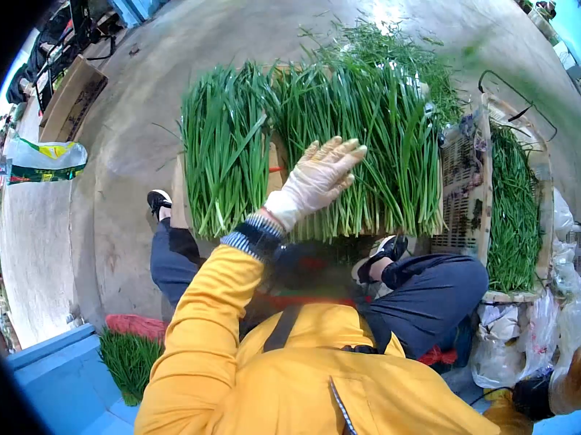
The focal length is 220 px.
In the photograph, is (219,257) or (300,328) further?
(300,328)

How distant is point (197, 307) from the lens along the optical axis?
240mm

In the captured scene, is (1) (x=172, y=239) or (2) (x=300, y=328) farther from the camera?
(1) (x=172, y=239)

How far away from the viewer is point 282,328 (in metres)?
0.328

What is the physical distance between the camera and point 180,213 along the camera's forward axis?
0.463 m

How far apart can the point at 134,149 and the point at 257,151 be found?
884 mm

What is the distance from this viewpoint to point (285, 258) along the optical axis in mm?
782

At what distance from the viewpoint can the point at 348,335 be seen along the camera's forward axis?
29.5 cm

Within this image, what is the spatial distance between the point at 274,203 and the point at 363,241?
1.782ft

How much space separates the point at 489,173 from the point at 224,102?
704 mm

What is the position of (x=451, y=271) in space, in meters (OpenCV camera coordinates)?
(0.339, 0.118, 0.376)

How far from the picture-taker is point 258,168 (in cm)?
42.3

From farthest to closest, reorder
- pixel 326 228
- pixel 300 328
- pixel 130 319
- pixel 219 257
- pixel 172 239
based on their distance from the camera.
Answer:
1. pixel 130 319
2. pixel 172 239
3. pixel 326 228
4. pixel 300 328
5. pixel 219 257

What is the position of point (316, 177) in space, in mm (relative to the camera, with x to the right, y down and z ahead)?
(40, -60, 335)

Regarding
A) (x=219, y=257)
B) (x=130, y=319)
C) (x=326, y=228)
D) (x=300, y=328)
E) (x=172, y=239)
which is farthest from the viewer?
(x=130, y=319)

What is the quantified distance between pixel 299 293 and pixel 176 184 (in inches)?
21.53

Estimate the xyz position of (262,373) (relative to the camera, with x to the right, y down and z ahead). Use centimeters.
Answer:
(-3.2, 15.2, 17.8)

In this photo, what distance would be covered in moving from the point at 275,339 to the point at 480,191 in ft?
2.090

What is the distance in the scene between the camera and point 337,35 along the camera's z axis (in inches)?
34.02

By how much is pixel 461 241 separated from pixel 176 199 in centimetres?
80.0

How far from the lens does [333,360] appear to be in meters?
0.198

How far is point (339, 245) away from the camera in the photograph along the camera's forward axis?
2.558 ft

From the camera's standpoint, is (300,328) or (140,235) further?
(140,235)
